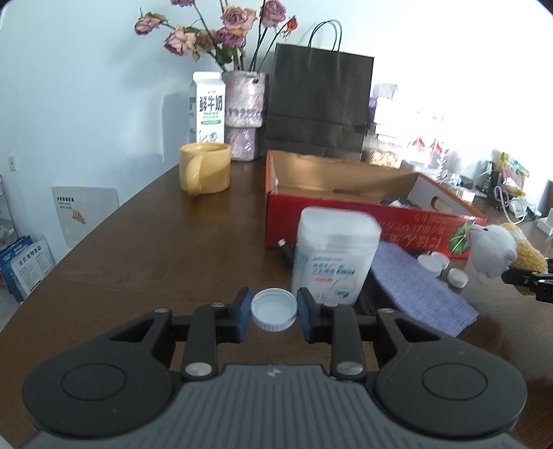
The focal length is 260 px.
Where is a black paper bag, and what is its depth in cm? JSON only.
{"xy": [318, 104], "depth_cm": 58.5}
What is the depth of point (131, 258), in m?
0.266
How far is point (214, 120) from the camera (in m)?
0.569
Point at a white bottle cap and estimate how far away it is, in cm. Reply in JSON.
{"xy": [274, 308], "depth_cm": 12.9}
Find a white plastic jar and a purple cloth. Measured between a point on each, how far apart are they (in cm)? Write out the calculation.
White plastic jar: at (334, 256), depth: about 19.5 cm
Purple cloth: at (422, 287), depth: about 22.0 cm
Gap across the image: about 10.6 cm
Depth gap = 22.0 - 19.5 = 2.5 cm
Distance = sqrt(gap across the image^2 + depth gap^2) = sqrt(10.6^2 + 2.5^2) = 10.9 cm
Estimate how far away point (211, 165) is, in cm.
42.1
